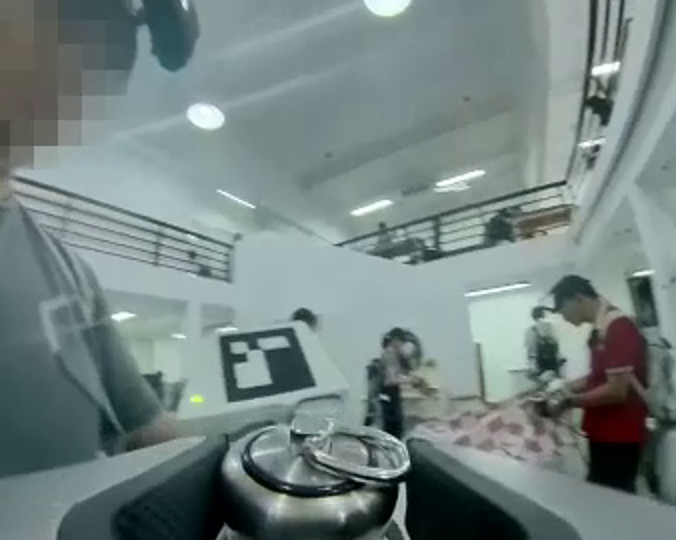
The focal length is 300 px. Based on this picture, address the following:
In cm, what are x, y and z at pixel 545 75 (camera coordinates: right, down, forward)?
(330.4, -312.8, 391.7)

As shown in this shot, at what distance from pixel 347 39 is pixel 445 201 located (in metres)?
5.370

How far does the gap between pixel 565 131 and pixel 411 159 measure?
3.152m

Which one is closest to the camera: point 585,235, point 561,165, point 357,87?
point 585,235

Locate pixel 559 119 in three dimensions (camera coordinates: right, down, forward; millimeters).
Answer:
(3983, -2753, 4563)

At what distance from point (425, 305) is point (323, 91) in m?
3.659

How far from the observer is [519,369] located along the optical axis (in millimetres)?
4847

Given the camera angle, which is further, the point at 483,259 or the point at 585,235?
the point at 483,259

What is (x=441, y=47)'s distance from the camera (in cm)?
386.0

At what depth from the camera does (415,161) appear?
644.9cm

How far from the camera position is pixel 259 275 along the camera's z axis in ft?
16.811

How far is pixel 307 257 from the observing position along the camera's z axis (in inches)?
187.64

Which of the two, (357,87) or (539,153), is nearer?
(357,87)

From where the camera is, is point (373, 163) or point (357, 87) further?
point (373, 163)

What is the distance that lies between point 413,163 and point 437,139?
0.802 m

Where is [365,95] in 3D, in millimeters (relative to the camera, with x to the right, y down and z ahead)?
(471, -2912, 4694)

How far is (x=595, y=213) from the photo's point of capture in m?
3.020

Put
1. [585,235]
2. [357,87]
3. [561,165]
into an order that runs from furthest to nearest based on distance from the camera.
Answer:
[561,165]
[357,87]
[585,235]

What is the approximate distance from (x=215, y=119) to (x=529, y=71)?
5162 mm

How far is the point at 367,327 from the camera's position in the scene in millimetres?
3928

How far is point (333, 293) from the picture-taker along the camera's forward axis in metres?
4.322

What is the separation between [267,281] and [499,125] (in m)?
5.408

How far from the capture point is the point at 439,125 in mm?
5515
